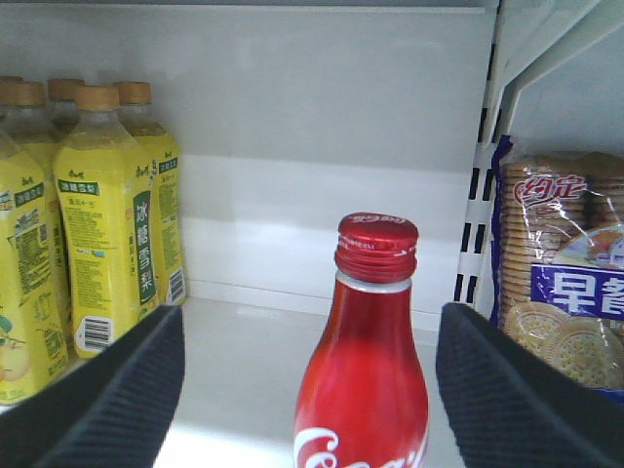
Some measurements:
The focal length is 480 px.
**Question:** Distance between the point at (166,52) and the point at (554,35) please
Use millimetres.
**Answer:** 339

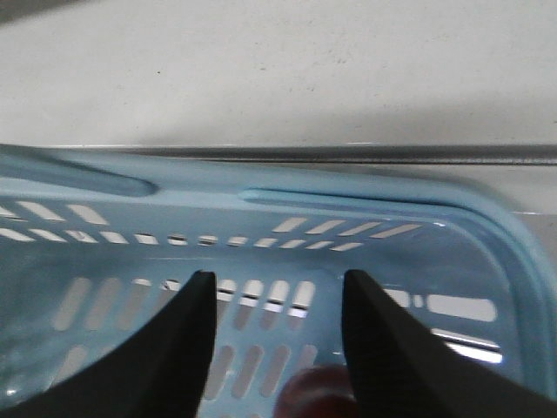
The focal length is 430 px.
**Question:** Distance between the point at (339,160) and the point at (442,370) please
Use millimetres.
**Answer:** 143

